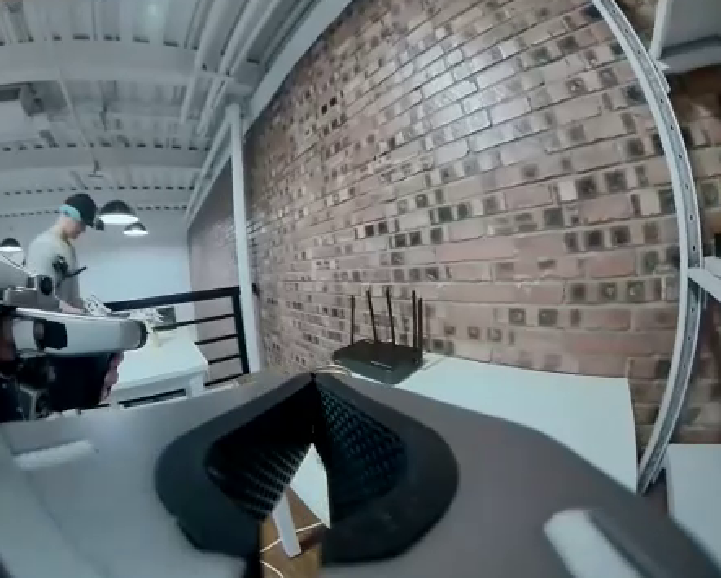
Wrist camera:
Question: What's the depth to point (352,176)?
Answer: I'd say 0.97 m.

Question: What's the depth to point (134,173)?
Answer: Looks like 2.48 m.

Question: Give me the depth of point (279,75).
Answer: Somewhere near 1.20 m.

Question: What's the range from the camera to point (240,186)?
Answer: Somewhere near 1.57 m.

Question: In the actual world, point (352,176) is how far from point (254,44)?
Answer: Approximately 1.67 m.

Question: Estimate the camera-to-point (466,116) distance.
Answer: About 0.60 m from the camera.

